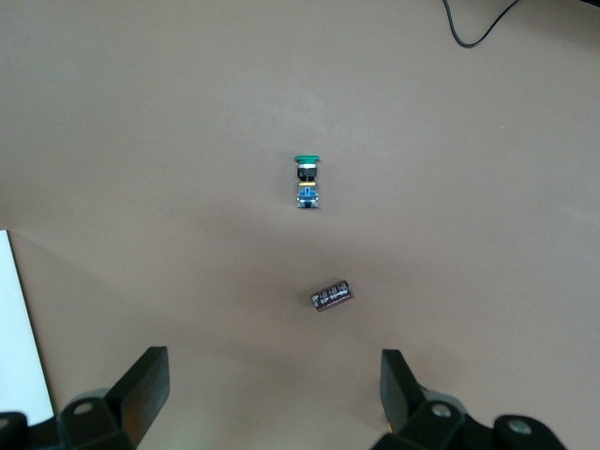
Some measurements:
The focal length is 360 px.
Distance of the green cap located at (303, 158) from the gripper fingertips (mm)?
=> Roughly 407 millimetres
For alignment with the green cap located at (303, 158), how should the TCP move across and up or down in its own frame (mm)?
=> Right: 16 millimetres / up: 115 millimetres
